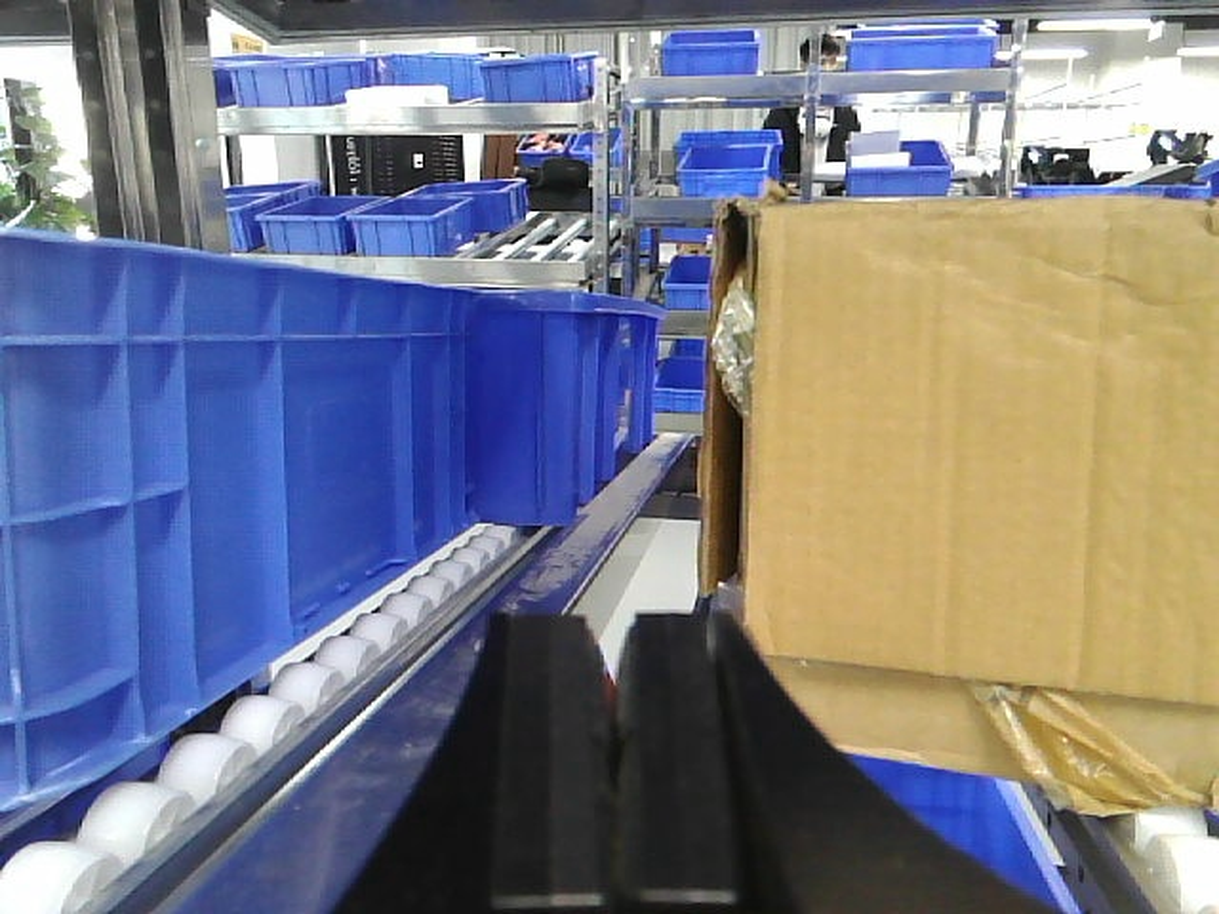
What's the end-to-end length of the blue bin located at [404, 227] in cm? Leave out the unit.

32

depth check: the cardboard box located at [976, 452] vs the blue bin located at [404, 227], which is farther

blue bin

